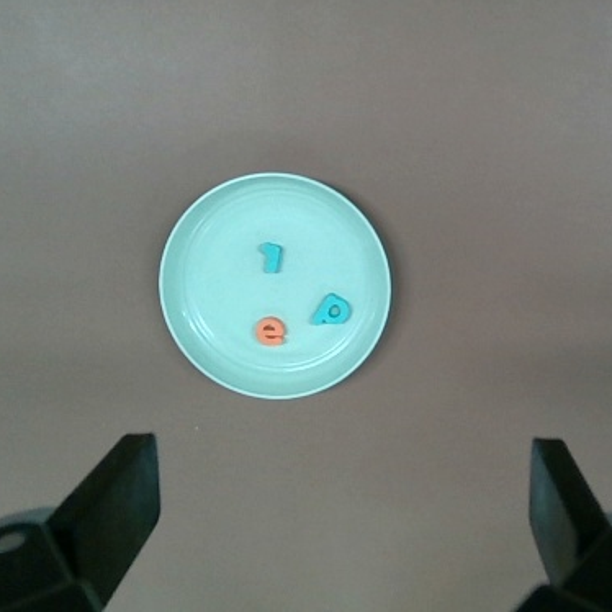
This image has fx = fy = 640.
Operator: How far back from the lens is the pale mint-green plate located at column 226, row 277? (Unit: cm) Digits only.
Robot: 56.1
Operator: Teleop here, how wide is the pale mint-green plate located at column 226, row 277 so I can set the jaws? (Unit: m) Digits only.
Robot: 0.198
